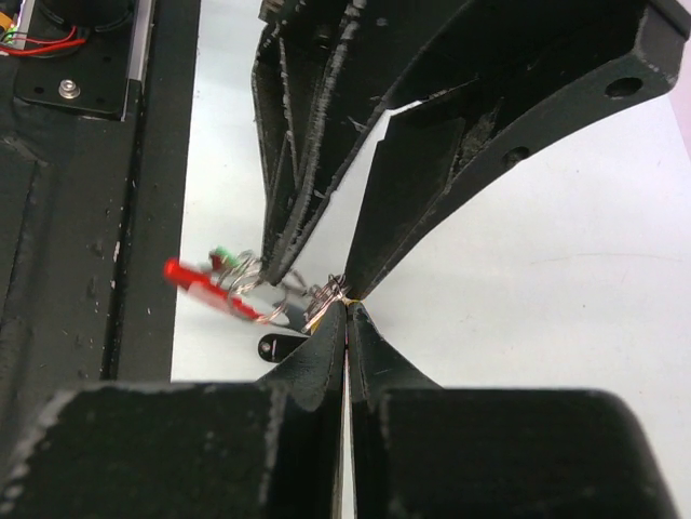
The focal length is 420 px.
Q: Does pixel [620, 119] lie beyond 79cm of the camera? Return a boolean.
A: False
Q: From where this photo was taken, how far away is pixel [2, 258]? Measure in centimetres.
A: 27.6cm.
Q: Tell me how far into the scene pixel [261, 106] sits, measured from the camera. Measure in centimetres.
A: 15.7cm.
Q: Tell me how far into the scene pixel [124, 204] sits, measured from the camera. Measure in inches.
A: 12.4in.
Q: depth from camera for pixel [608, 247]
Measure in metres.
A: 0.494m.
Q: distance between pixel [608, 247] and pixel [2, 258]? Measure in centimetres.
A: 57.7cm.
